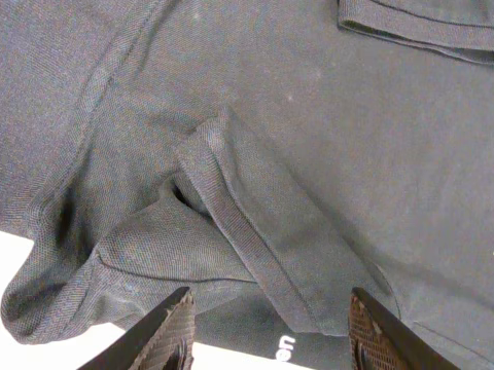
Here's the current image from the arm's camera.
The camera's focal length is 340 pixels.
What's the along-axis gap between the gripper tips and the bunched sleeve hem at (244,220)? Round it. Answer: Around 0.08 meters forward.
aim check on the bunched sleeve hem at (244,220), tolerance 0.05 meters
(Y/N) Answer: Y
